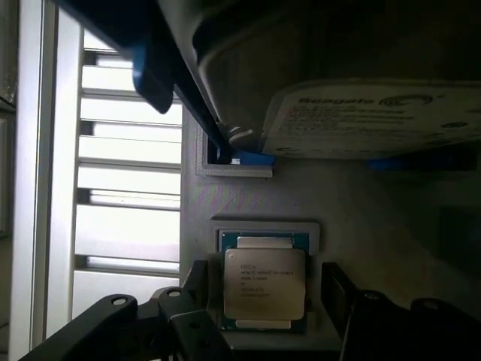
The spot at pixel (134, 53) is 13.4 centimetres above the table.
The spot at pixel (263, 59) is 13.1 centimetres above the table.
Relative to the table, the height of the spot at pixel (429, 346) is 8.2 centimetres.
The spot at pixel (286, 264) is 1.6 centimetres above the table.
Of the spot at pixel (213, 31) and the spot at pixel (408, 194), the spot at pixel (213, 31) is higher.
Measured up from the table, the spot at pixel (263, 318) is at 1.7 centimetres.
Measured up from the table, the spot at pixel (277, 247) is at 1.5 centimetres.
